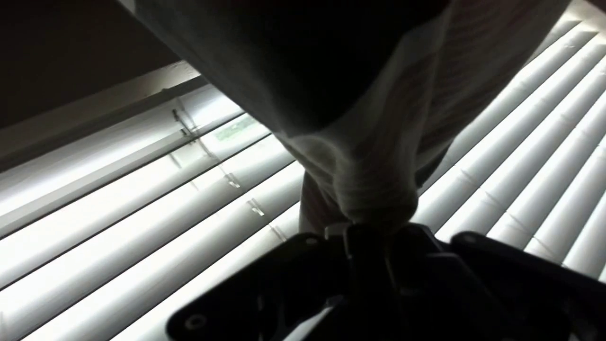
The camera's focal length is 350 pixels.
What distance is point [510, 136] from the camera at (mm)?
It's about 551mm away.
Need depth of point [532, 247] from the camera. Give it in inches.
Roughly 18.7in from the viewpoint.
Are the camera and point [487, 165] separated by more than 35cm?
Yes
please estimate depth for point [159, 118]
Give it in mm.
395mm.
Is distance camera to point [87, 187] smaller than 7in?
No
